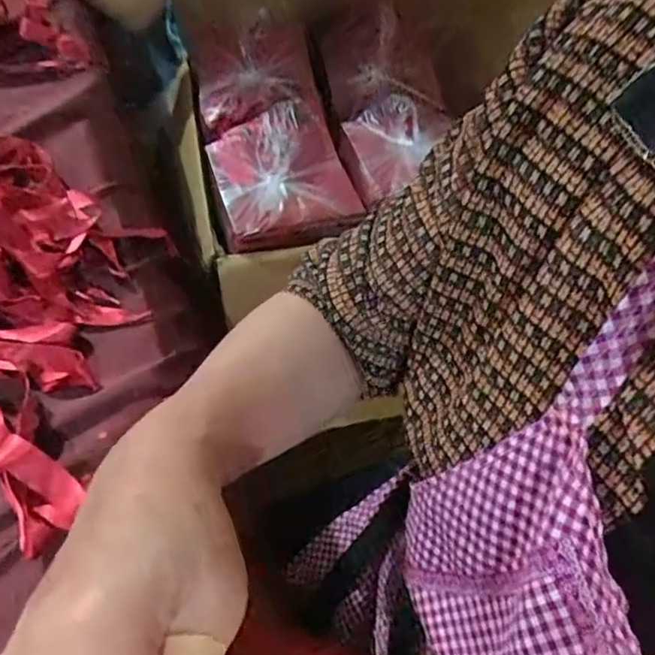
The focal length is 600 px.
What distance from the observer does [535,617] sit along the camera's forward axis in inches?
8.77

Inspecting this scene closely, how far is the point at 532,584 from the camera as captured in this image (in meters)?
0.23

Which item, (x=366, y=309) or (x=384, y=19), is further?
(x=384, y=19)

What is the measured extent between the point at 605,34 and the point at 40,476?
0.36 metres

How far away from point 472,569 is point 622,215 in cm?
17.1

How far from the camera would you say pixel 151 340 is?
431 millimetres

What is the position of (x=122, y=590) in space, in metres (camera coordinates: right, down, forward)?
(-0.056, 0.072, 0.161)

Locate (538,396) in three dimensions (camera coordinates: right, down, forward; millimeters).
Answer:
(85, 28, 240)

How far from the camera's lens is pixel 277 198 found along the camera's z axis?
2.044 ft

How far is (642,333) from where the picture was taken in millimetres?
195

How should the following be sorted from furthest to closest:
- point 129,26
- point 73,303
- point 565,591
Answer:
point 129,26 → point 73,303 → point 565,591

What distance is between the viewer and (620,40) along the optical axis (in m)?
0.22

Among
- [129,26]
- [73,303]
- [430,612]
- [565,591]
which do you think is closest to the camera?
[565,591]

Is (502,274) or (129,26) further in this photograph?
(129,26)

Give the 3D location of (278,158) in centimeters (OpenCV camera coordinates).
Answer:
(-5.3, -17.9, 64.6)

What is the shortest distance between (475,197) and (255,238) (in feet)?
1.21

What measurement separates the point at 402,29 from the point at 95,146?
413mm

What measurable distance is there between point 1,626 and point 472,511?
0.26 m

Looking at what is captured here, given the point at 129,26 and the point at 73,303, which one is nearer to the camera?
the point at 73,303

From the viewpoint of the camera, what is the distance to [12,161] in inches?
21.61

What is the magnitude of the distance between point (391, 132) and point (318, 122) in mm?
82

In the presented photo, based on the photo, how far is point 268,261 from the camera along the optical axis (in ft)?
2.00

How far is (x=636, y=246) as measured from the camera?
19.5 centimetres
